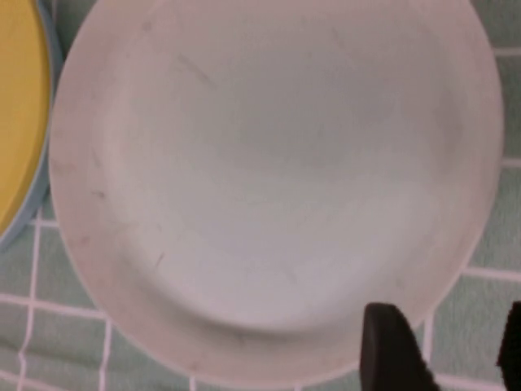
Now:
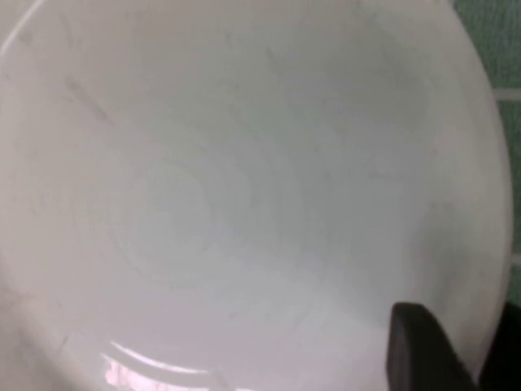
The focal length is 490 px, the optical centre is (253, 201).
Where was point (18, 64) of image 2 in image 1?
[127, 56]
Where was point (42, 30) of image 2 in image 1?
[150, 31]
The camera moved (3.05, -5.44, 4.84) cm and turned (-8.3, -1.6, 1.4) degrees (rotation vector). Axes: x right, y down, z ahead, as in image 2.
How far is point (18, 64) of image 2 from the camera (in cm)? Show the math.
Match in image 1: (127, 56)
Lens distortion: small
Corrected for the turn = (127, 56) rotated by (8.3, 1.6, -1.4) degrees = (130, -21)
Shift in x = 130 - 18 = 112 px
Pixels from centre = 130 - 253 = -123 px
Depth = (focal length * move right - pixels from centre * move ahead) / shift = (490 * 3.05 - (-123) * 4.84) / 112 = (1494.5 - (-595.32)) / 112 = 2089.82 / 112 = 18.7 cm
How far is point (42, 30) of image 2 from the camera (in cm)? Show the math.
Match in image 1: (150, 31)
Lens distortion: small
Corrected for the turn = (150, 31) rotated by (8.3, 1.6, -1.4) degrees = (153, -49)
Shift in x = 153 - 42 = 111 px
Pixels from centre = 153 - 253 = -100 px
Depth = (focal length * move right - pixels from centre * move ahead) / shift = (490 * 3.05 - (-100) * 4.84) / 111 = (1494.5 - (-484)) / 111 = 1978.5 / 111 = 17.8 cm
